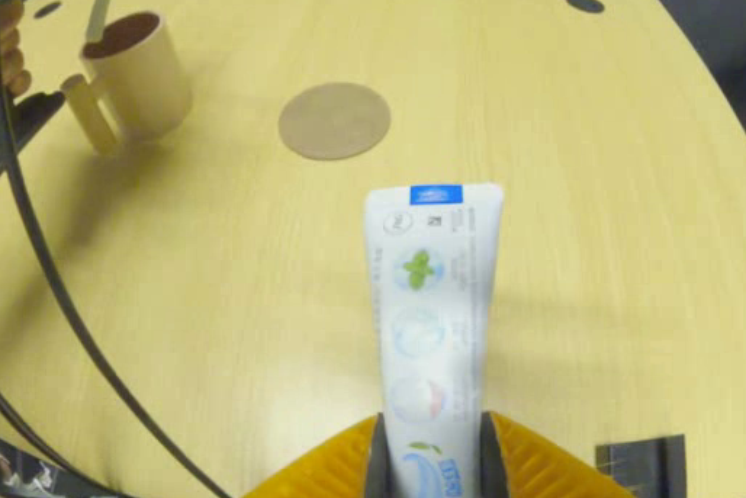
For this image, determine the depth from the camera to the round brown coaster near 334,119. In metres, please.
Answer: 0.374
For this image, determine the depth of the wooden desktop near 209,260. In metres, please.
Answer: 0.292
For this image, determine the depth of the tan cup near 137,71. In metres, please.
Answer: 0.279
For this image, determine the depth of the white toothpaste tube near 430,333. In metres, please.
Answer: 0.120
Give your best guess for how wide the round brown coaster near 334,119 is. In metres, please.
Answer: 0.094
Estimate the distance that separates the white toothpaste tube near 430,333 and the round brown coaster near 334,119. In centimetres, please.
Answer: 29.7
